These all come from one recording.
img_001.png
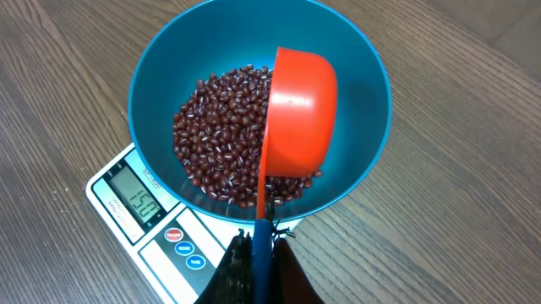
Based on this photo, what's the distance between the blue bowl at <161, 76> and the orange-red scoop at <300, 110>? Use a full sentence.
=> In the real scene, the blue bowl at <161, 76> and the orange-red scoop at <300, 110> are separated by 13.3 centimeters, point to point.
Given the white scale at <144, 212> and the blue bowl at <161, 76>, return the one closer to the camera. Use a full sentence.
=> Between the white scale at <144, 212> and the blue bowl at <161, 76>, the one closer to the camera is the blue bowl.
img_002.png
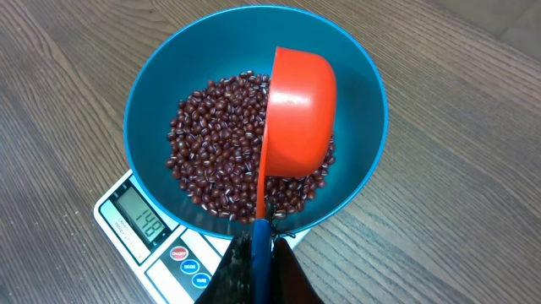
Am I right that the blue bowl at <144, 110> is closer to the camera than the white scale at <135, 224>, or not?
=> Yes.
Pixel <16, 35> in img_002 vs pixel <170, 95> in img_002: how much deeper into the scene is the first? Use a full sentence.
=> The depth gap between pixel <170, 95> in img_002 and the farther pixel <16, 35> in img_002 is 13.4 centimeters.
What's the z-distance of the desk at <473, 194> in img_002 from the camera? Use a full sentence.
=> The desk at <473, 194> in img_002 lies at roughly 24.8 centimeters from the camera.
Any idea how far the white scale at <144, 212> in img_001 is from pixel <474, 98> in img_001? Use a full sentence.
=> In the real scene, the white scale at <144, 212> in img_001 and pixel <474, 98> in img_001 are separated by 35.5 centimeters, point to point.
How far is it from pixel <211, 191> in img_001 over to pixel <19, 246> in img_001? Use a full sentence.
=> Measured point to point, pixel <211, 191> in img_001 and pixel <19, 246> in img_001 are 19.1 centimeters apart.
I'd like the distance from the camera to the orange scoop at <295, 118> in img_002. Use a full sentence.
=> From where the picture was taken, the orange scoop at <295, 118> in img_002 is about 13.7 centimeters away.
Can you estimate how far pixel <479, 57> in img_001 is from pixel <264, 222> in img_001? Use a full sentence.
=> Pixel <264, 222> in img_001 and pixel <479, 57> in img_001 sit about 36.3 centimeters from each other.
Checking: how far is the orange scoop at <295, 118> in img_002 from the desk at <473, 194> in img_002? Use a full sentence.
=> The distance from the orange scoop at <295, 118> in img_002 to the desk at <473, 194> in img_002 is 21.4 centimeters.
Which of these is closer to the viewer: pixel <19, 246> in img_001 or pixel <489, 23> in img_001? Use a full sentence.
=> Depth-wise, of pixel <19, 246> in img_001 and pixel <489, 23> in img_001, the nearer is pixel <19, 246> in img_001.
